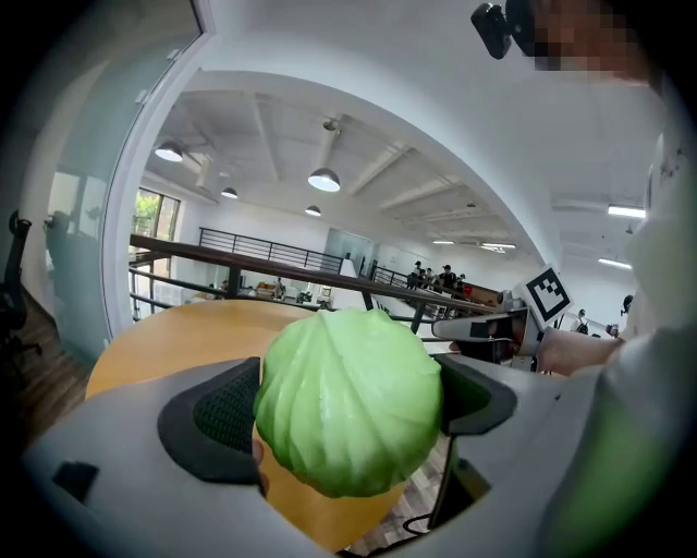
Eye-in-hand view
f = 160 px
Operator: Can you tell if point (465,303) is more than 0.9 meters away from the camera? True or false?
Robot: true
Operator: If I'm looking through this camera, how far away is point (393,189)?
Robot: 4.96 meters
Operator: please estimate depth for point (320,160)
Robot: 3.79 meters
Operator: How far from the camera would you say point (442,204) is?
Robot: 4.55 meters
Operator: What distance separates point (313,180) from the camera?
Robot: 2.36 meters
